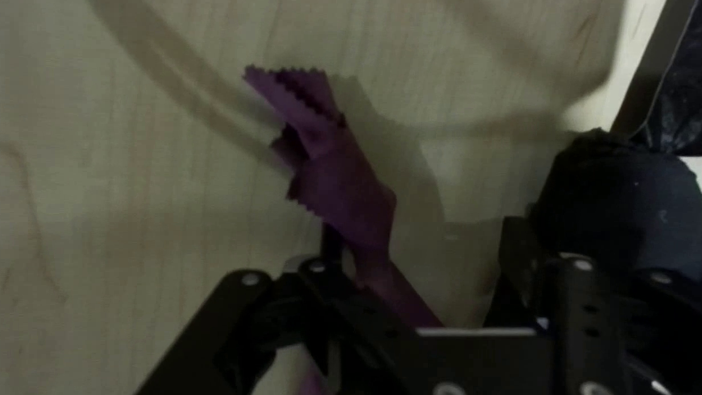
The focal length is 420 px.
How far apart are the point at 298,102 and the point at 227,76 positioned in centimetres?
2.6

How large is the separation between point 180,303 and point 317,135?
0.280 ft

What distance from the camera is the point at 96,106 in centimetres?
13.1

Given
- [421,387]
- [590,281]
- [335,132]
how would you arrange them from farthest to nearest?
[335,132]
[590,281]
[421,387]

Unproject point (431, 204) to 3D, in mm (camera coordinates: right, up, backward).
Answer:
(35, -3, -181)

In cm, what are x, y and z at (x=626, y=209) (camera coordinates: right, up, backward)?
(10.8, -0.5, -16.5)

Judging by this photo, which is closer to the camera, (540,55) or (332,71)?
(332,71)

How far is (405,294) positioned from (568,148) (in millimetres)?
93

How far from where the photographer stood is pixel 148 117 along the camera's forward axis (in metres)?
0.14

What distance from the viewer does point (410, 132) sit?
16.7cm

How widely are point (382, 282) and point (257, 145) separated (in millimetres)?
72

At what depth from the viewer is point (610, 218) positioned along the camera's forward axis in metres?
0.17

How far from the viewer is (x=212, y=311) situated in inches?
3.94

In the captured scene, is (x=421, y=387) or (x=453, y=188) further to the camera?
(x=453, y=188)

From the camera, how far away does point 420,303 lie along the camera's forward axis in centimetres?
18.9

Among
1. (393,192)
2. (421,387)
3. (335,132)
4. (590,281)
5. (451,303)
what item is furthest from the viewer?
(451,303)

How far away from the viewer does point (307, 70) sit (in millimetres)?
146

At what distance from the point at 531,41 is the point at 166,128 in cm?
14.3

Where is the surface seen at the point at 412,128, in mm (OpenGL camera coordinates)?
(25, 27, -166)

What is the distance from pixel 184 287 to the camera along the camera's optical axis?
159 millimetres

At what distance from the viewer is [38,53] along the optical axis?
0.12 metres

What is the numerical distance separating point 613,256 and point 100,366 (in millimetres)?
205

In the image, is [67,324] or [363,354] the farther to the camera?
[67,324]
